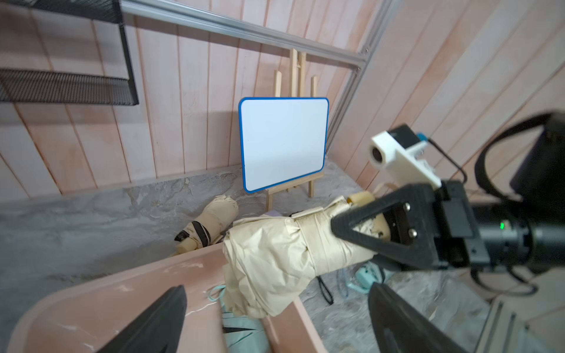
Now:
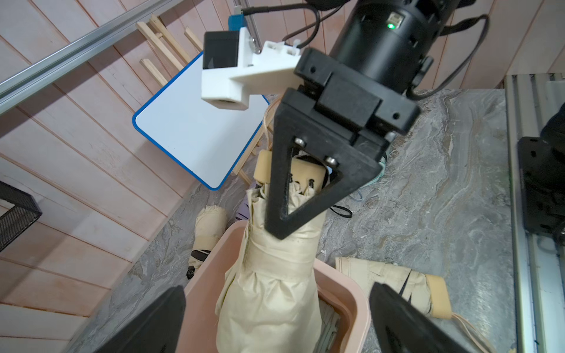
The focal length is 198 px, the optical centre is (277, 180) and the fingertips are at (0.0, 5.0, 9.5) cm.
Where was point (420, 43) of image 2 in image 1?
[508, 252]
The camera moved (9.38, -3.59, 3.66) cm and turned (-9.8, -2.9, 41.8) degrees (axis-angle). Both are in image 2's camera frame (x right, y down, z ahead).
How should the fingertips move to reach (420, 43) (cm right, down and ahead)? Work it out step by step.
Match in image 1: (508, 252)
Lens distortion: small
Corrected for the turn = (508, 252) rotated by (9.8, 2.9, -41.8) degrees = (515, 33)
Shift in x = 515 − 420 = 95 px
Pixels from centre = 515 − 277 = 238 px
Depth = (focal length × move right − pixels from centre × move ahead) ÷ shift = (198 × 9.38 − 238 × 3.66) ÷ 95 = (1857.24 − 871.08) ÷ 95 = 986.16 ÷ 95 = 10.4 cm
Right of the camera ≈ 7.5 cm
Down from the camera ≈ -6.8 cm
Offset = (right, down, depth) − fingertips = (7.5, -6.8, 10.4) − (0.0, 5.0, 9.5) = (7.5, -11.8, 0.9) cm
Between the fingers? no
